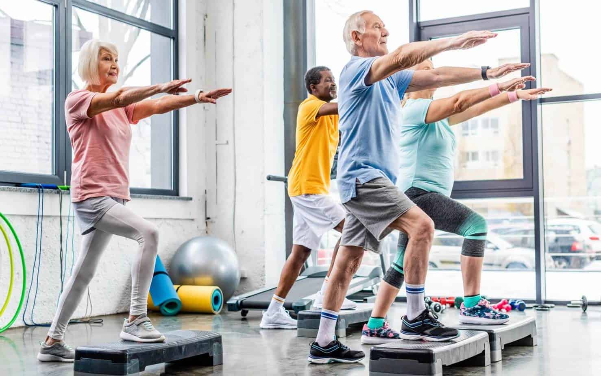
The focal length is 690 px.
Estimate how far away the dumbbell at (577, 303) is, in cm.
523.8
